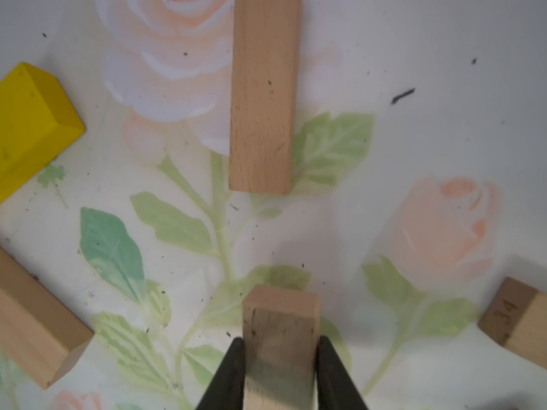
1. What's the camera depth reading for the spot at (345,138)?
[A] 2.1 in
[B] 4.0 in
[B]
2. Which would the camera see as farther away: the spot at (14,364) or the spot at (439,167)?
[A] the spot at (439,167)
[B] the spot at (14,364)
[B]
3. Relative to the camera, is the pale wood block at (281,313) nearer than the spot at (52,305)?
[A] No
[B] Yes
[B]
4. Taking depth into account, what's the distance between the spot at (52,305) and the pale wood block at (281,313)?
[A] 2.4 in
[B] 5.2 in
[B]
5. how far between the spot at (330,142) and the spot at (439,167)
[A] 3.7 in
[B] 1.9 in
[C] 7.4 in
[B]
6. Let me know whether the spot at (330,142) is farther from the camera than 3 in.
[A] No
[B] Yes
[B]
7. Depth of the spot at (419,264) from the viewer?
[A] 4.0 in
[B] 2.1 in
[A]
